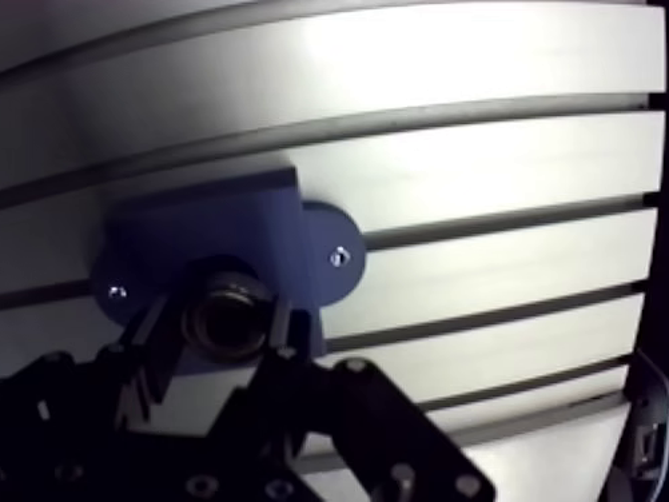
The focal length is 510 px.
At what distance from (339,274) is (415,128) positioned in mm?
66

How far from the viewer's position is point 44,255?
20.4cm

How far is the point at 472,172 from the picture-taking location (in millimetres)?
206

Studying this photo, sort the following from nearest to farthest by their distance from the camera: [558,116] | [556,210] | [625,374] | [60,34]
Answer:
1. [60,34]
2. [558,116]
3. [556,210]
4. [625,374]

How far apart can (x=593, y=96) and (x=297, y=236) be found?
0.480 feet

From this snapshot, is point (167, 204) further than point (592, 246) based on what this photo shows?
No

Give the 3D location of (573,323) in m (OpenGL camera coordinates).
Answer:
(0.126, -0.037, -0.246)

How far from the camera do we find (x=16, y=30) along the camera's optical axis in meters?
0.162

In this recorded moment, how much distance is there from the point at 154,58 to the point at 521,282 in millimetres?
188

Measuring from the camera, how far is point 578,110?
20.3 cm

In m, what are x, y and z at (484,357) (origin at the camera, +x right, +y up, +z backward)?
(0.076, -0.053, -0.249)

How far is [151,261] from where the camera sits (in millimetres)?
186

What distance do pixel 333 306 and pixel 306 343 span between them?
7.8 centimetres

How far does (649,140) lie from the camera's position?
20.6 cm

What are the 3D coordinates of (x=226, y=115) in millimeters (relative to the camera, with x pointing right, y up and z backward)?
(-41, 52, -187)

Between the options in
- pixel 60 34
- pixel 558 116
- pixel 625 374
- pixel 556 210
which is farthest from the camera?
pixel 625 374

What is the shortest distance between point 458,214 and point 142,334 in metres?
0.137

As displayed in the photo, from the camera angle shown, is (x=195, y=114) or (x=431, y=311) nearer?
(x=195, y=114)

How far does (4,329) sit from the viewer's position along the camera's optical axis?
0.716 feet

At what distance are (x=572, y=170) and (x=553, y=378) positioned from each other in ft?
0.402

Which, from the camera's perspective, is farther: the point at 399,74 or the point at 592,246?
the point at 592,246

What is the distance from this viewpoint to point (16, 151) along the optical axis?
18.3 cm

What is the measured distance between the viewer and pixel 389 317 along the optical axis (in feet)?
0.762
